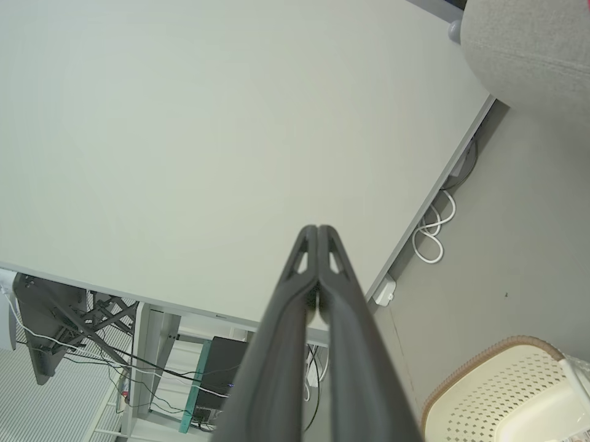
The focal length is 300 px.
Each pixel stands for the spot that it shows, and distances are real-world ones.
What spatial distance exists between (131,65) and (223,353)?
76.10 inches

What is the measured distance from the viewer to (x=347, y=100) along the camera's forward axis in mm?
647

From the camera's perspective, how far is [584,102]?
0.20 meters

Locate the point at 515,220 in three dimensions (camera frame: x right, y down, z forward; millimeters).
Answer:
(450, 0, 571)

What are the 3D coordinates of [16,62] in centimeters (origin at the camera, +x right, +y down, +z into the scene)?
(-55.8, -31.7, 61.0)

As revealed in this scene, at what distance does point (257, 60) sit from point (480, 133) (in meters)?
0.59

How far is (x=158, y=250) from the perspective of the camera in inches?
33.58

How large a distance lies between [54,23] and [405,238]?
916 millimetres

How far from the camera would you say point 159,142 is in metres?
0.70

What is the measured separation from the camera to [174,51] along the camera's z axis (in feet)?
1.97

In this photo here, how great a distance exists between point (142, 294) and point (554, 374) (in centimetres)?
99.1

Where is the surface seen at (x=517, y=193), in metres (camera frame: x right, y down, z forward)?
(0.465, -0.057, 0.583)

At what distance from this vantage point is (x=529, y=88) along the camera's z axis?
25.7cm

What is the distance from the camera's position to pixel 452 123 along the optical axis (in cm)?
67.0

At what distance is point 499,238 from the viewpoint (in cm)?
60.0

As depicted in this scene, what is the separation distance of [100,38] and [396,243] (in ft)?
2.71

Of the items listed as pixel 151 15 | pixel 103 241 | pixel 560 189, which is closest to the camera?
pixel 560 189

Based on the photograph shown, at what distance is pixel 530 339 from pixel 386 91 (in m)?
0.53

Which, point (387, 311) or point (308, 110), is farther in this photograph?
point (387, 311)

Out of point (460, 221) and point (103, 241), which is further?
point (103, 241)

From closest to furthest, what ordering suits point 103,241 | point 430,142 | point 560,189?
point 560,189 < point 430,142 < point 103,241

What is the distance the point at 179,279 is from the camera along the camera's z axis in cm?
90.8
